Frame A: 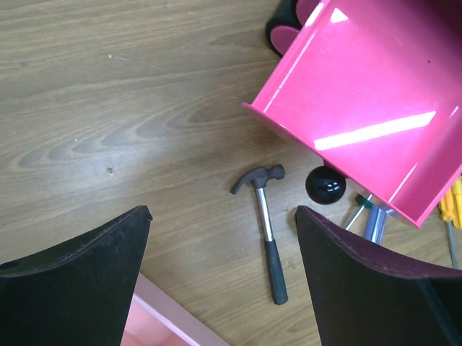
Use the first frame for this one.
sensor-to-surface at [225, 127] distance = 32.0 cm
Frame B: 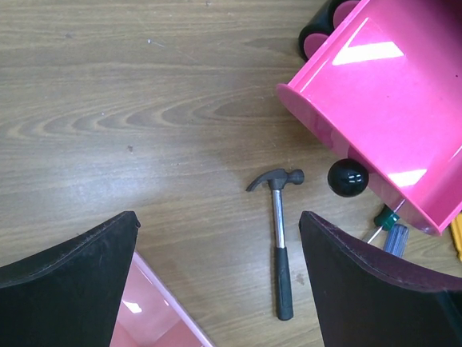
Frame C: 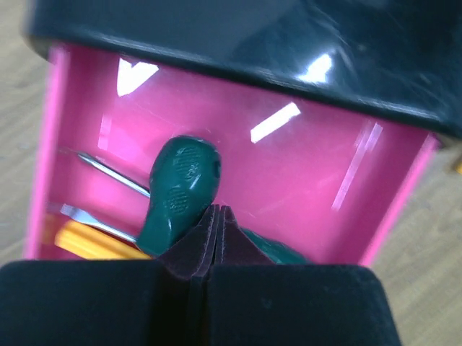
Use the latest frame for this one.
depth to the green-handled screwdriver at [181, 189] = 12.7 cm
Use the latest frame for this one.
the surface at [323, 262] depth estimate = 17.6 cm
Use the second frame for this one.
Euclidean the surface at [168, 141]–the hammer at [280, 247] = 16.6 cm
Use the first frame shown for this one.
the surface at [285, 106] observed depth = 21.6 cm
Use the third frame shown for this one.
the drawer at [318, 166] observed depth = 16.0 cm
